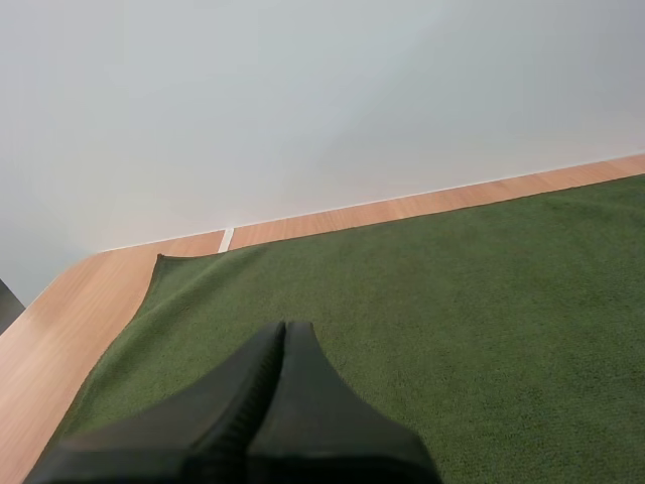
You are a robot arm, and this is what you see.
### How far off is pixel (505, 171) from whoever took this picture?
The depth is 47.4 cm.

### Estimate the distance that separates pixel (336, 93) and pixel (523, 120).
Close to 21.5 cm.

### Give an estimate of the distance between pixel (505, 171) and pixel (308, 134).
It comes to 24.2 cm.

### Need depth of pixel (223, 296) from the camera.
Estimated at 37.4 cm.

